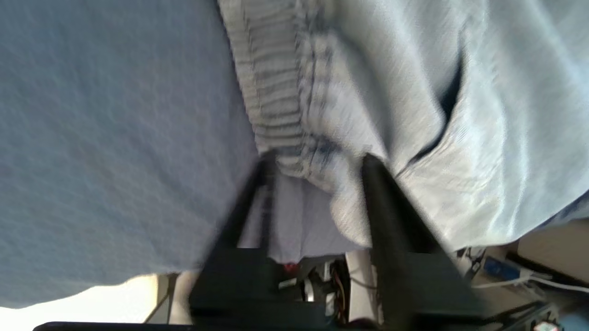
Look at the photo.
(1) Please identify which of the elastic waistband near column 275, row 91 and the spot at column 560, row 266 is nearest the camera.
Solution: elastic waistband near column 275, row 91
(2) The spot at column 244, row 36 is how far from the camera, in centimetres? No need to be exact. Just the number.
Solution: 16
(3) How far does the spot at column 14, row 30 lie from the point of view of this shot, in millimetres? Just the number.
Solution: 121
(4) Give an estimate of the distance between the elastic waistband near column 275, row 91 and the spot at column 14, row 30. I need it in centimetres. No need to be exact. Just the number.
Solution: 11
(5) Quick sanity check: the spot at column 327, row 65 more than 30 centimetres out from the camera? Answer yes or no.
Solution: no
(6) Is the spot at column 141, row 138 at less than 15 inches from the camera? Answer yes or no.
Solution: yes
